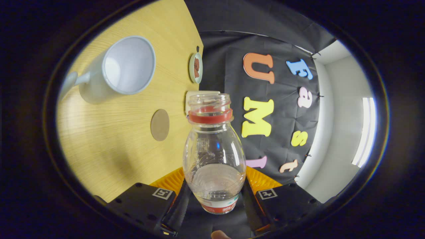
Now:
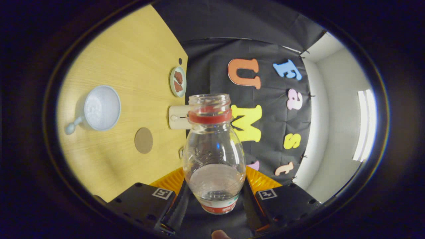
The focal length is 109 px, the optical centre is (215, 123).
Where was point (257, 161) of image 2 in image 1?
[264, 156]
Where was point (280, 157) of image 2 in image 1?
[287, 153]
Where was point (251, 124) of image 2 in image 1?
[263, 118]
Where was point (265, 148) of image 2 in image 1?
[273, 144]
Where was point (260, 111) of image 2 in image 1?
[272, 105]
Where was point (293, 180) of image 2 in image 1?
[295, 178]
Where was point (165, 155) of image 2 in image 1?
[179, 144]
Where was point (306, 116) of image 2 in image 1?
[314, 115]
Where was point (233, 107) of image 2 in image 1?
[246, 99]
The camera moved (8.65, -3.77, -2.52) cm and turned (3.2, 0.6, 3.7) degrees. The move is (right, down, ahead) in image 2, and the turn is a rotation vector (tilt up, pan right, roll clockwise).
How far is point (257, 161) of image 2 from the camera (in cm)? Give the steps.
Same point in image 1: (264, 156)
Lens distortion: too large to triangulate
Depth ~ 91.4 cm
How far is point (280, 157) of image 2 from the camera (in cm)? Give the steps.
Same point in image 1: (287, 153)
Lens distortion: too large to triangulate
Depth ~ 94.5 cm
